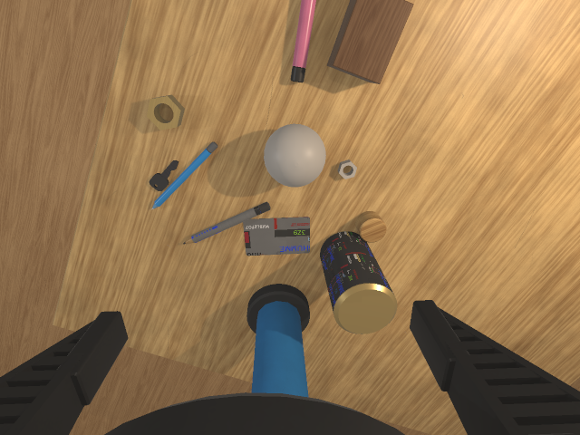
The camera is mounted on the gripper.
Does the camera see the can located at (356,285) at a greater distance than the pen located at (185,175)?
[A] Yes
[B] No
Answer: B
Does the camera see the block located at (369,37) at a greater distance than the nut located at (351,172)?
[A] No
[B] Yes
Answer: A
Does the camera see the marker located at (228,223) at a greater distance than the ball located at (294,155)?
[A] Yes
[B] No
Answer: A
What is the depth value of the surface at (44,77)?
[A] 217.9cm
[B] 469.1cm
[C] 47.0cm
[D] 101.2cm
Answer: D
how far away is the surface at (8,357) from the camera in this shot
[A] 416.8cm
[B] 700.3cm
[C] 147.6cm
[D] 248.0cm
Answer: C
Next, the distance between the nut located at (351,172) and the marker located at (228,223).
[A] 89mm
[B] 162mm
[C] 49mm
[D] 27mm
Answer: B
